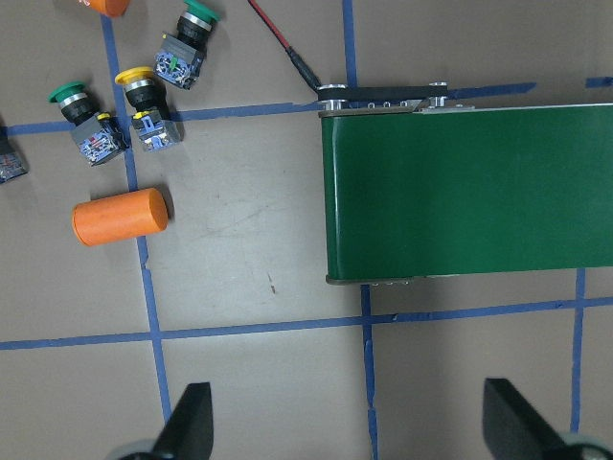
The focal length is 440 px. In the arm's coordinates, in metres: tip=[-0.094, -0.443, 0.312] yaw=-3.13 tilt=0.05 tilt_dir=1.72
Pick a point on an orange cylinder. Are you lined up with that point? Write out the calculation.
Orange cylinder: pixel (132, 215)
Where the gripper would land: (320, 234)
Gap right in the picture: about -0.184 m
Gap up in the picture: about 0.031 m
Picture right, in the arm's axes = (cos(yaw), sin(yaw)) = (cos(-3.13), sin(-3.13)) = (-1.000, -0.012)
Picture up, in the arm's axes = (-sin(yaw), cos(yaw)) = (0.012, -1.000)
Move = gap right * picture right + gap up * picture up = -0.184 * (-1.000, -0.012) + 0.031 * (0.012, -1.000) = (0.184, -0.029) m
New position = tip + move = (-0.094, -0.443) + (0.184, -0.029) = (0.090, -0.472) m
Length of the move = sqrt(0.184^2 + (-0.029)^2) = 0.186 m
Lined up (within 0.02 m)? 0.186 >= 0.02, so no
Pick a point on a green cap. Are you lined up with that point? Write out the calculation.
Green cap: pixel (71, 88)
Where the gripper would land: (320, 234)
Gap right in the picture: about -0.237 m
Gap up in the picture: about 0.153 m
Picture right, in the arm's axes = (cos(yaw), sin(yaw)) = (cos(-3.13), sin(-3.13)) = (-1.000, -0.012)
Picture up, in the arm's axes = (-sin(yaw), cos(yaw)) = (0.012, -1.000)
Move = gap right * picture right + gap up * picture up = -0.237 * (-1.000, -0.012) + 0.153 * (0.012, -1.000) = (0.239, -0.150) m
New position = tip + move = (-0.094, -0.443) + (0.239, -0.150) = (0.145, -0.593) m
Length of the move = sqrt(0.239^2 + (-0.150)^2) = 0.282 m
Lined up (within 0.02 m)? 0.282 >= 0.02, so no
